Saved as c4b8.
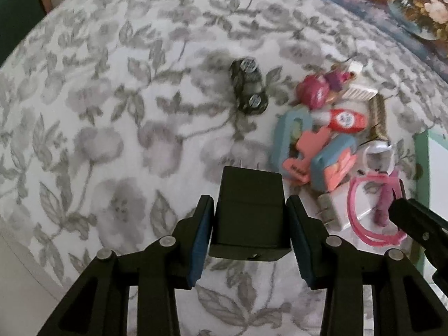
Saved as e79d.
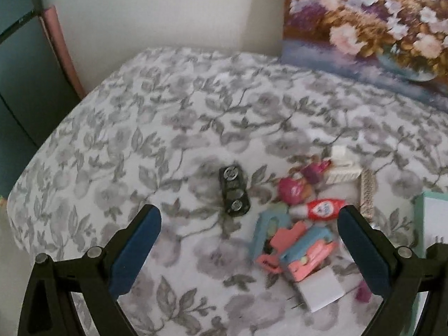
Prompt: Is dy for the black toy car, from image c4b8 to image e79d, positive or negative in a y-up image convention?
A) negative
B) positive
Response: A

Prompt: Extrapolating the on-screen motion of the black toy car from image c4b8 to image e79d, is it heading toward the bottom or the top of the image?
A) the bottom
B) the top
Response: A

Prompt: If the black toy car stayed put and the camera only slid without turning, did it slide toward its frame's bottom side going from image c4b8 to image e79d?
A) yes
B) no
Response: B

